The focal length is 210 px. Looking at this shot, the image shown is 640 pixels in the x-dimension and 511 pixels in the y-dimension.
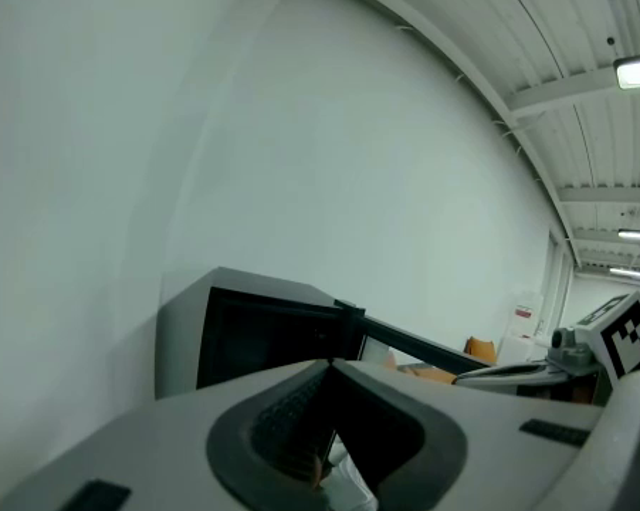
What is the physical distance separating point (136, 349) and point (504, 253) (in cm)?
252.0

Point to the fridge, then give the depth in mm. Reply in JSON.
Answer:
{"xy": [247, 330], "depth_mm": 540}

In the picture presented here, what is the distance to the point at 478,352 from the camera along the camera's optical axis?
1.366m

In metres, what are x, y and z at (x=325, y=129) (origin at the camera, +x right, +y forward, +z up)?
(0.022, 0.853, 0.546)

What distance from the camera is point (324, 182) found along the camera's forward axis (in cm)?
87.2

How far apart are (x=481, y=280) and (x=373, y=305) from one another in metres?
1.068

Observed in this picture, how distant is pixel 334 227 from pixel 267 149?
0.416 m

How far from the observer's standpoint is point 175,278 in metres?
0.688

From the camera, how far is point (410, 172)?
3.439 ft

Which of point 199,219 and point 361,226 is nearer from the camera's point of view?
point 199,219

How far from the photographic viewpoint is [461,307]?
133.8 centimetres

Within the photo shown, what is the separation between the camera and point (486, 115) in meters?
1.357

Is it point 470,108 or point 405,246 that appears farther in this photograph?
point 470,108

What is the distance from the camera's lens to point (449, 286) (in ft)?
4.102

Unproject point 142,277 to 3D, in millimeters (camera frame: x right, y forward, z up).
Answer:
(-581, 590, -72)

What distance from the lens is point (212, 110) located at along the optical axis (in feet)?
2.189

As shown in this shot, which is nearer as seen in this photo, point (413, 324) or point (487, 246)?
point (413, 324)

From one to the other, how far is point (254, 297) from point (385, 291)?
75.6cm
